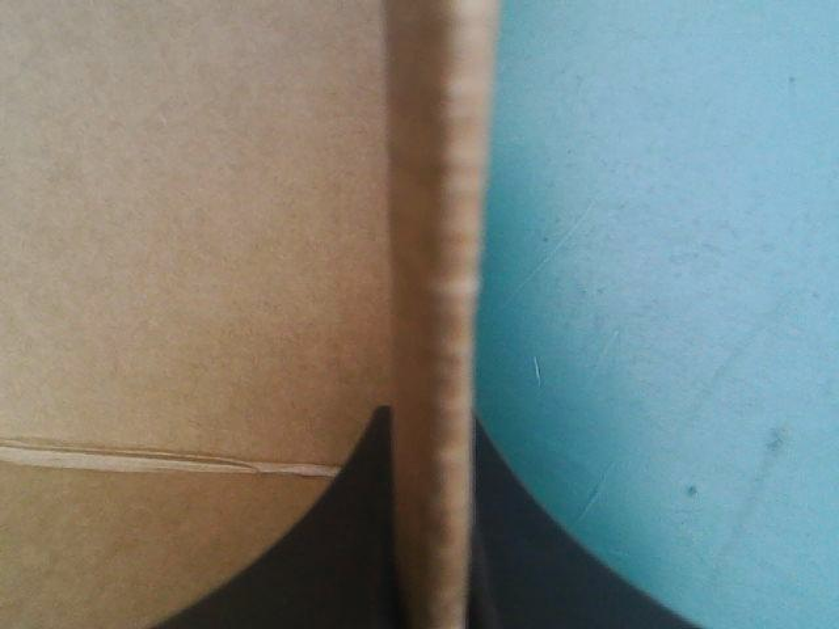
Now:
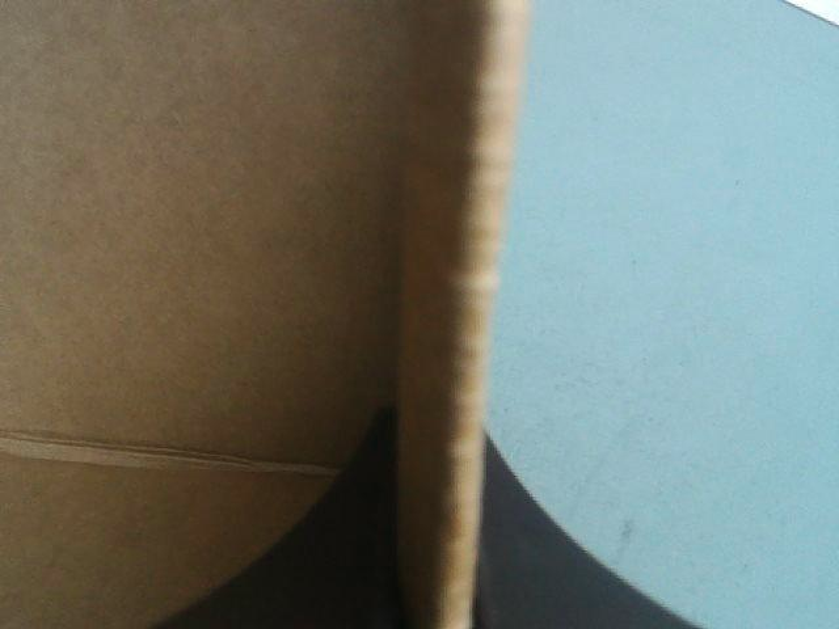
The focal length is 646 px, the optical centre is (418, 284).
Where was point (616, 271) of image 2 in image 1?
[764, 96]
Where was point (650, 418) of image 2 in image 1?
[815, 294]
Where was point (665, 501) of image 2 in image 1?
[835, 403]
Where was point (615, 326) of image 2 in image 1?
[761, 173]
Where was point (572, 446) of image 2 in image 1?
[694, 333]
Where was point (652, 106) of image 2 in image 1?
out of view
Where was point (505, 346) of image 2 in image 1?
[599, 211]
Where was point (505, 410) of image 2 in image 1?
[600, 291]
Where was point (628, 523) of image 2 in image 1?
[777, 431]
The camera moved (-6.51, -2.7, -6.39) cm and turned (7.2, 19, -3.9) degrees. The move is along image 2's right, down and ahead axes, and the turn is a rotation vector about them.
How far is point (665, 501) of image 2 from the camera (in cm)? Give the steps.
Match in image 1: (835, 403)
Lens distortion: small
Corrected for the turn = (835, 403) rotated by (-7.2, -19, 3.9) degrees = (575, 486)
Shift in x = 575 − 665 = -90 px
Pixels from centre = 575 − 418 = 157 px
Depth = (focal length × move right − pixels from centre × move ahead) / shift = (646 × (-6.51) − 157 × (-6.39)) / (-90) = (-4205.46 − (-1003.23)) / (-90) = -3202.23 / (-90) = 35.6 cm
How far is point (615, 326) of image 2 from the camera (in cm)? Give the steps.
Match in image 1: (761, 173)
Lens distortion: small
Corrected for the turn = (761, 173) rotated by (-7.2, -19, 3.9) degrees = (521, 277)
Shift in x = 521 − 615 = -94 px
Pixels from centre = 521 − 418 = 103 px
Depth = (focal length × move right − pixels from centre × move ahead) / shift = (646 × (-6.51) − 103 × (-6.39)) / (-94) = (-4205.46 − (-658.17)) / (-94) = -3547.29 / (-94) = 37.7 cm
